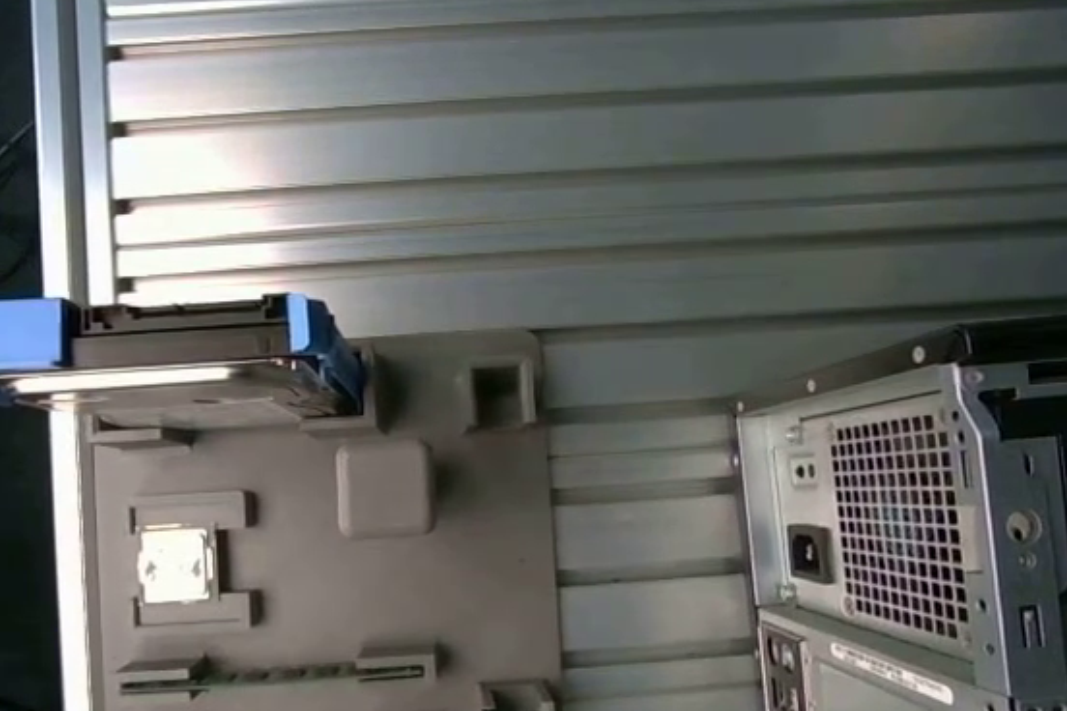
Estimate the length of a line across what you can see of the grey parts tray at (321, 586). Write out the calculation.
Real size: about 21.7 cm
Opposite edges: (98, 571), (552, 544)
Size in the image = sqrt((552 - 98)^2 + (571 - 544)^2) = 455 px
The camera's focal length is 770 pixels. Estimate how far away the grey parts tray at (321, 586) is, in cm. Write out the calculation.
Depth = focal length * real size / size in the image = 770 * 21.7 / 455 = 36.7 cm
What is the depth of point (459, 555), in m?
0.365
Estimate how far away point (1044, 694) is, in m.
0.201
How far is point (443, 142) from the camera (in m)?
0.379
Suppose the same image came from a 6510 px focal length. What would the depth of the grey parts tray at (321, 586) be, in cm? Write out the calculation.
Depth = focal length * real size / size in the image = 6510 * 21.7 / 455 = 310.5 cm
